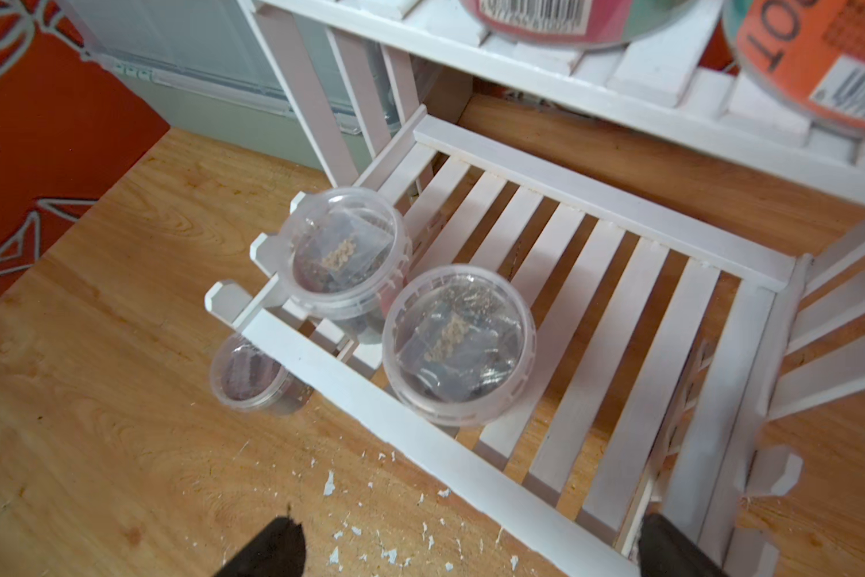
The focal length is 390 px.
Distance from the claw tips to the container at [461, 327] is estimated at 95 mm.
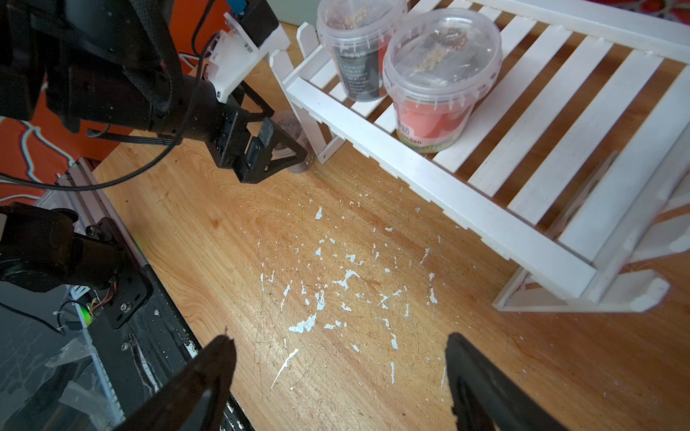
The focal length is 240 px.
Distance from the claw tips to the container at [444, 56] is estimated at 167 mm.
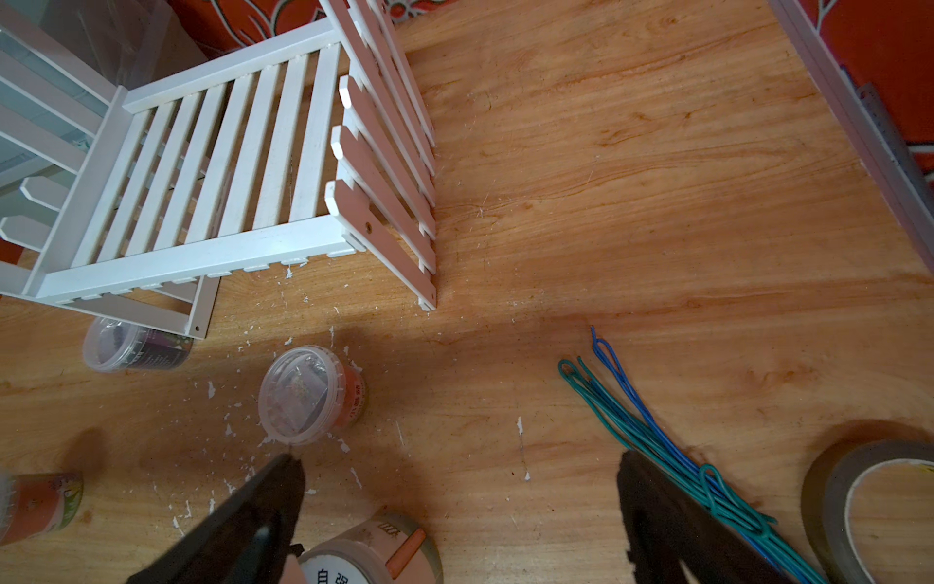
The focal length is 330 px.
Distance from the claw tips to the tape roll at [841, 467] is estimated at 254 mm.
